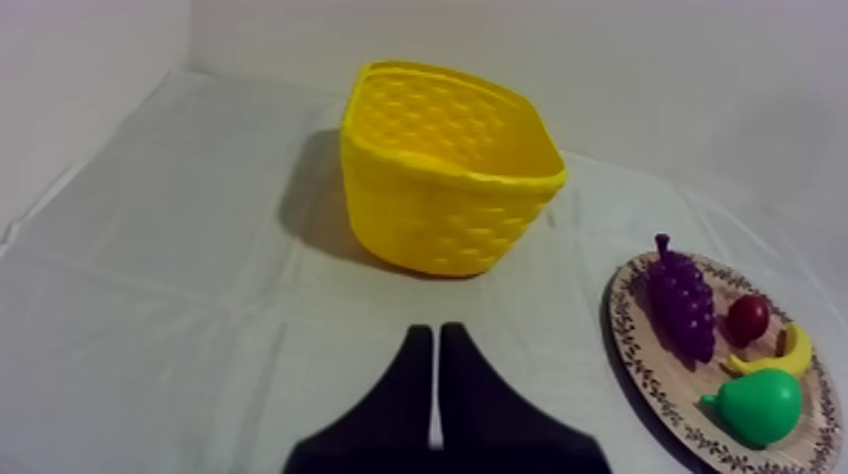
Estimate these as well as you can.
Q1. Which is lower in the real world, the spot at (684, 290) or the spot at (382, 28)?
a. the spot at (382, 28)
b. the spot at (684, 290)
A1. b

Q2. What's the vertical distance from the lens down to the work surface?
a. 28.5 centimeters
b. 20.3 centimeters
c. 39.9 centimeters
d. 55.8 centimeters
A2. a

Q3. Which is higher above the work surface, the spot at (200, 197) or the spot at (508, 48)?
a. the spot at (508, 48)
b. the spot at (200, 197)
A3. a

